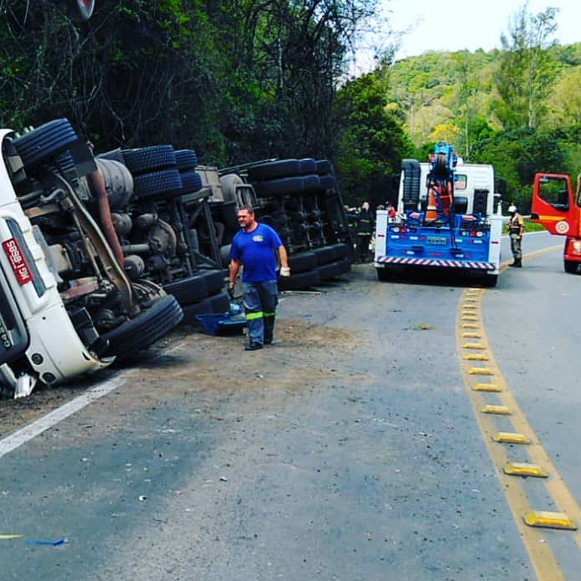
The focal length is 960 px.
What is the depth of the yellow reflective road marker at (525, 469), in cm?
591.8
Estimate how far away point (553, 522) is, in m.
5.023
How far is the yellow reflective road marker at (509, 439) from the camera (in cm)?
667.2
